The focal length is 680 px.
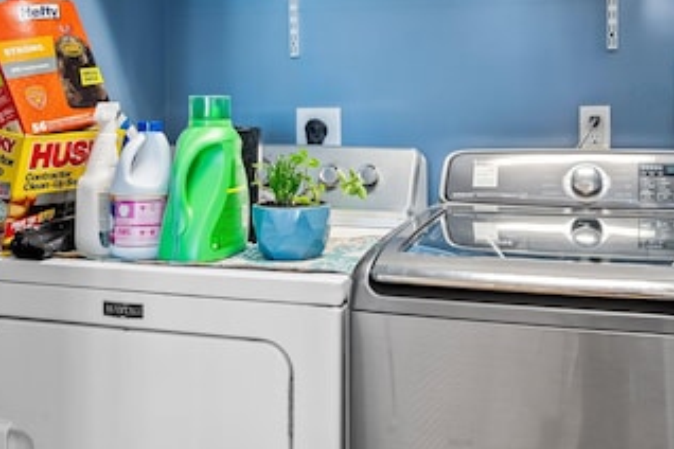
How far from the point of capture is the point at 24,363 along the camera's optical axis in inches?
55.5

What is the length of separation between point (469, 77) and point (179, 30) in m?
0.99

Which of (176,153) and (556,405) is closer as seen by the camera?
(556,405)

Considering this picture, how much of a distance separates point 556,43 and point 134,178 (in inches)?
48.5

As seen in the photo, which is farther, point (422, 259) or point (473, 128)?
point (473, 128)

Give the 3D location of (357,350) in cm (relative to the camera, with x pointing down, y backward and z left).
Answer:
(22, -120, -4)

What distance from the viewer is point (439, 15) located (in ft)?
6.51

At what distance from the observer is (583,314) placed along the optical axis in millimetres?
1071

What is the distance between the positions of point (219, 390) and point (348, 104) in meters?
1.09

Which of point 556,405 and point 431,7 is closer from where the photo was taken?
point 556,405

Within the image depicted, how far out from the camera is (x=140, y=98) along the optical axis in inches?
85.3

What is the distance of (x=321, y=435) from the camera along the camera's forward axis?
1209 mm

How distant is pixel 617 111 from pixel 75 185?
1425mm

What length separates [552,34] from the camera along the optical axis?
6.20ft

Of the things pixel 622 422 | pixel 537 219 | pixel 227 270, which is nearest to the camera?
pixel 622 422

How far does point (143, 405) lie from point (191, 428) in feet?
0.35

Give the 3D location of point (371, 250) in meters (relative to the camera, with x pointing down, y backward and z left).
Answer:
(0.05, -1.38, -0.07)

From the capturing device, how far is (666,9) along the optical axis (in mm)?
1782

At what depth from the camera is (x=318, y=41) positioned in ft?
6.93

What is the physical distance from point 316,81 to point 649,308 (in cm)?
134

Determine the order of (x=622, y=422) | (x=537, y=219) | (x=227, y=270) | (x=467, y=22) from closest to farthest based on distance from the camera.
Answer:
(x=622, y=422), (x=227, y=270), (x=537, y=219), (x=467, y=22)

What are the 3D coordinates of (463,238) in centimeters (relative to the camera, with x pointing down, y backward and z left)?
(3, -140, -26)

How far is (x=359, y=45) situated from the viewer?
2.07m
